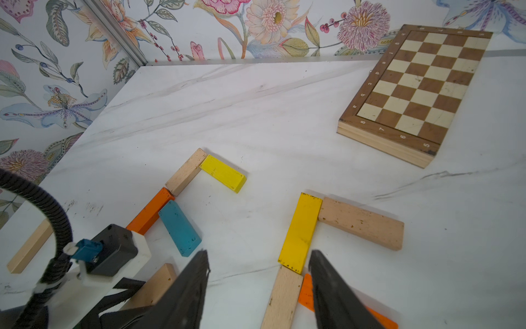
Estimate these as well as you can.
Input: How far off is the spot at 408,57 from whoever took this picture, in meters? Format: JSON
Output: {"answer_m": 0.304}
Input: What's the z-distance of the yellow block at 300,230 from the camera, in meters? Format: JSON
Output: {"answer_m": 0.237}
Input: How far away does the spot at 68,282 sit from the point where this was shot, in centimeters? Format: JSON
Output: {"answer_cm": 16.3}
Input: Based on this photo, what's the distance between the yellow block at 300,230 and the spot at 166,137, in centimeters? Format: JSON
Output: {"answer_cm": 35.0}
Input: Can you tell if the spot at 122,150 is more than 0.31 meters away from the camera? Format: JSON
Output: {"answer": true}
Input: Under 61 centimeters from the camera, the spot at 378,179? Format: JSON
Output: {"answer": true}
